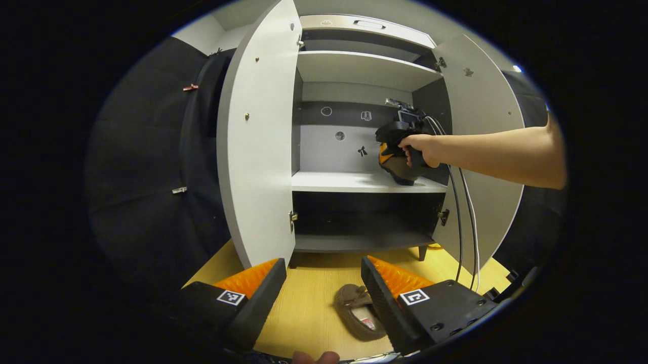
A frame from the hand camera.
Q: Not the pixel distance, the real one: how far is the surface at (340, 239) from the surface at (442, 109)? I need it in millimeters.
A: Roughly 616 millimeters
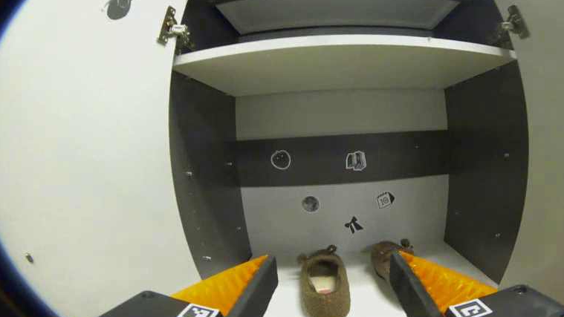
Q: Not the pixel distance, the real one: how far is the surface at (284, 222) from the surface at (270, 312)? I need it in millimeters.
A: Roughly 251 millimeters
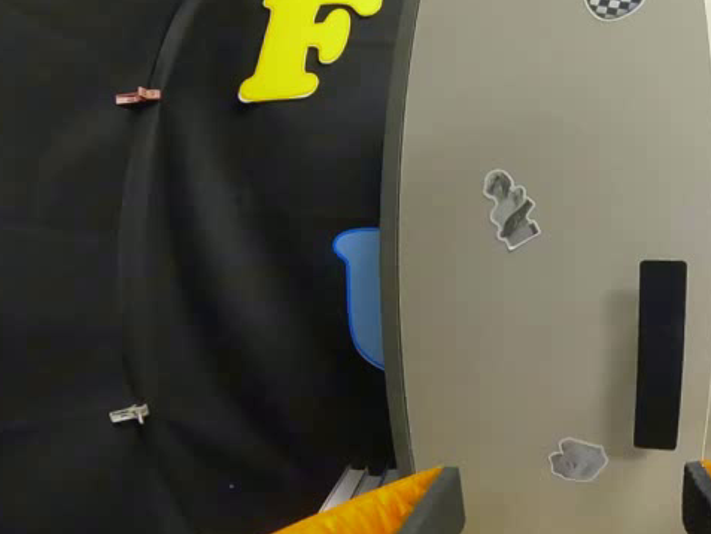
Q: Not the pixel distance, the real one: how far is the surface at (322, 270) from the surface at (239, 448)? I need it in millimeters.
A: Roughly 489 millimeters
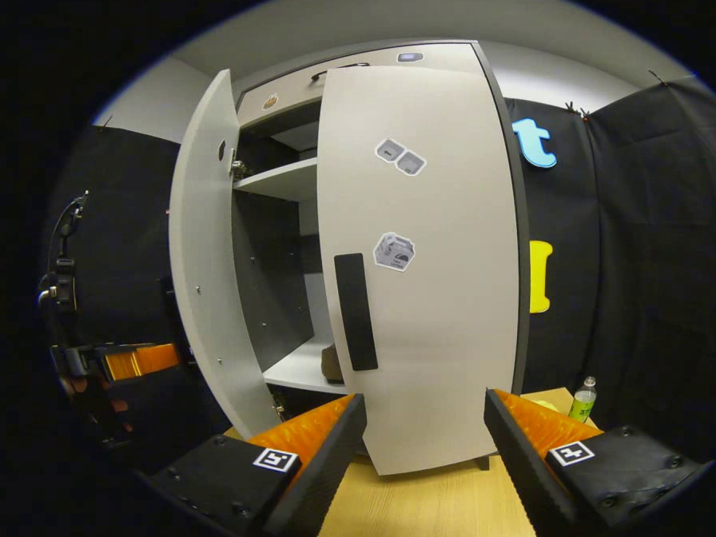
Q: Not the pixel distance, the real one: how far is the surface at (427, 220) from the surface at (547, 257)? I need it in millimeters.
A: Roughly 850 millimeters
